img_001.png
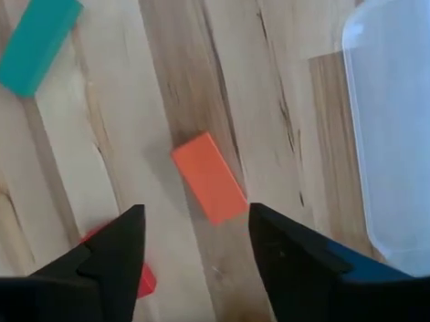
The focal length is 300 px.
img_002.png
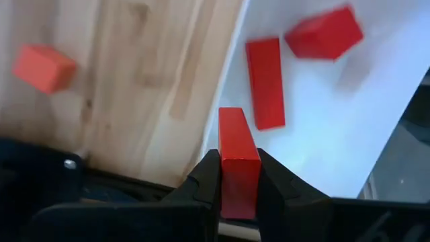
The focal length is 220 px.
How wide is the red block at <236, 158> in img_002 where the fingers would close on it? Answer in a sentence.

From the image, the width of the red block at <236, 158> in img_002 is estimated at 0.6 inches.

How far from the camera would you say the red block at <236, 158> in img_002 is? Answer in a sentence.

The estimated depth of the red block at <236, 158> in img_002 from the camera is 3.2 inches.

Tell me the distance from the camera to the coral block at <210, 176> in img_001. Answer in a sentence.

In camera coordinates, the coral block at <210, 176> in img_001 has a depth of 8.0 inches.

